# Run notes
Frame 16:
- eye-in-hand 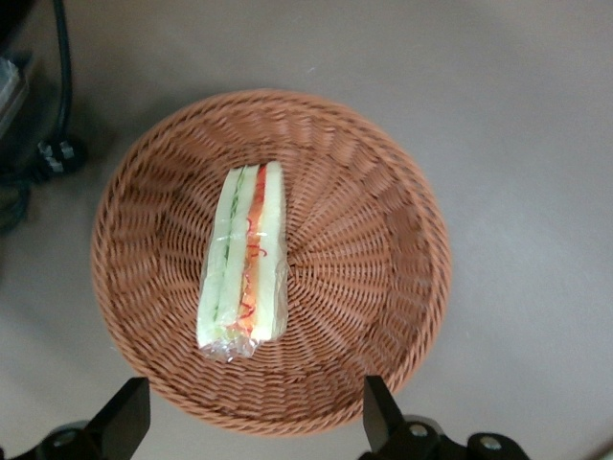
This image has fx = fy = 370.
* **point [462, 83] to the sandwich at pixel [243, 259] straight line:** 9 inches
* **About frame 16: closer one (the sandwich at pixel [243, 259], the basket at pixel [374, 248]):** the sandwich
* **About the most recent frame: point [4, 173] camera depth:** 13 inches
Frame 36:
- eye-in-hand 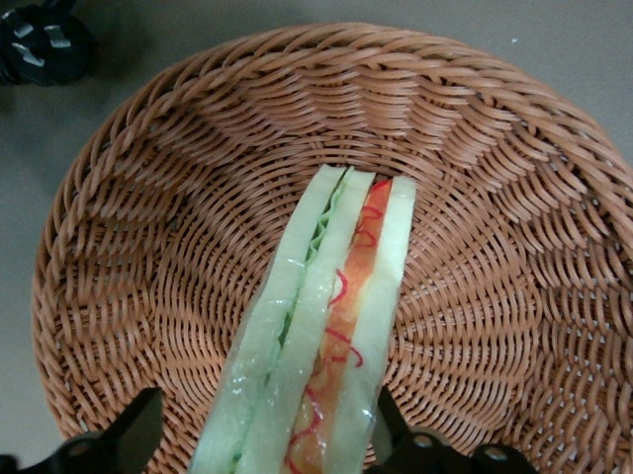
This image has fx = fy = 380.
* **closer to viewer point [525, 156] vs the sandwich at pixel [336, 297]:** the sandwich at pixel [336, 297]
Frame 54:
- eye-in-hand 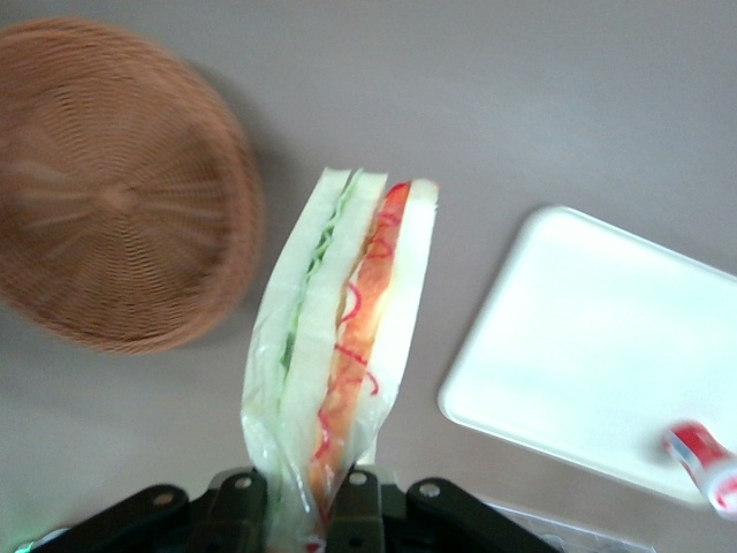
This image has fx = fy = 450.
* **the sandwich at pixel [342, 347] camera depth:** 5 inches
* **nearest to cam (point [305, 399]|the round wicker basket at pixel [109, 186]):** point [305, 399]
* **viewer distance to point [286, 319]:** 5 inches
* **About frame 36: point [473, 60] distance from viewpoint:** 6 inches
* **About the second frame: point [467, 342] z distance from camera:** 8 inches
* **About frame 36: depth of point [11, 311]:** 9 inches
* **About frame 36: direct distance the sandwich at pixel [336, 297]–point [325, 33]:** 4 inches
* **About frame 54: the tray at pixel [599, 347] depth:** 19 inches
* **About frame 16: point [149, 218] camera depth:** 13 inches
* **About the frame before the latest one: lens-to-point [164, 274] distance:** 9 inches
